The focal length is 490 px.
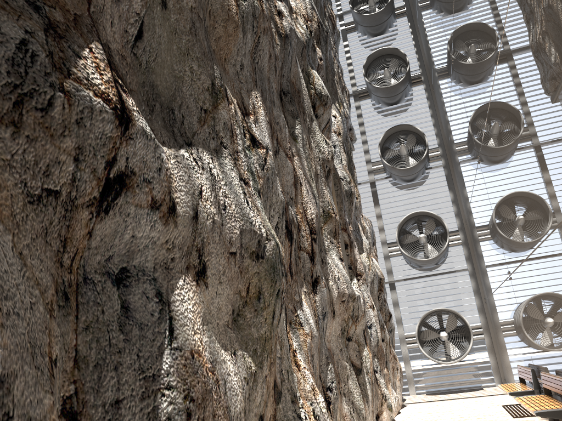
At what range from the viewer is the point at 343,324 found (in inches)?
277

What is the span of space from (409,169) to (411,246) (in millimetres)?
2538

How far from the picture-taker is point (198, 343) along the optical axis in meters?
2.66

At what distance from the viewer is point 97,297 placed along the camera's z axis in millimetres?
2223

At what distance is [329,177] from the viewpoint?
8020 millimetres

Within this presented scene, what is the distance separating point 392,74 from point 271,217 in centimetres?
1476

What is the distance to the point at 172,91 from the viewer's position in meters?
3.38

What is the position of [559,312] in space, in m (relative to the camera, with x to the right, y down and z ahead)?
(3.65, 1.34, 6.39)

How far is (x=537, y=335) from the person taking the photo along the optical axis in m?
8.22

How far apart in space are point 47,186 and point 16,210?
0.69ft

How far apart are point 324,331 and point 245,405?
3.11 m

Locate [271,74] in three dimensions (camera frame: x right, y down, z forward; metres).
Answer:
(-0.12, -1.65, 5.91)

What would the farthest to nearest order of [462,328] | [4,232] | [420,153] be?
[420,153] → [462,328] → [4,232]

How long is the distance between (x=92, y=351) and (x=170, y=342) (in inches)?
17.7

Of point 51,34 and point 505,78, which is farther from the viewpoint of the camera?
point 505,78

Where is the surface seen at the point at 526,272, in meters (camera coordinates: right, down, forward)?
(4.03, 1.01, 7.99)

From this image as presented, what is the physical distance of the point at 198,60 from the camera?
12.2ft

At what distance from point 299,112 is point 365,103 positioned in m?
11.7

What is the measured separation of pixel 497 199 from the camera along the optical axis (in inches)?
362

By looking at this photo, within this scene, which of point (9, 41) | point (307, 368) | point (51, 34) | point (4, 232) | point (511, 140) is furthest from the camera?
point (511, 140)

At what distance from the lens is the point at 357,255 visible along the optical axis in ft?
33.1

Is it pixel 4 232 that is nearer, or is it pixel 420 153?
pixel 4 232

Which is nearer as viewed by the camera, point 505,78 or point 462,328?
point 505,78
